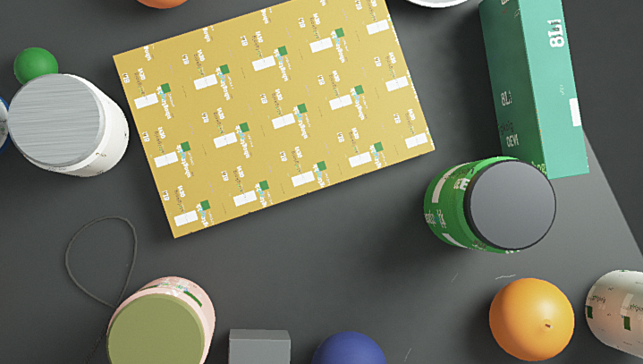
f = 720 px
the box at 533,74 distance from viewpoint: 60 cm
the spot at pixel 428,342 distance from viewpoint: 67 cm
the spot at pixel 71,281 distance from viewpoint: 64 cm
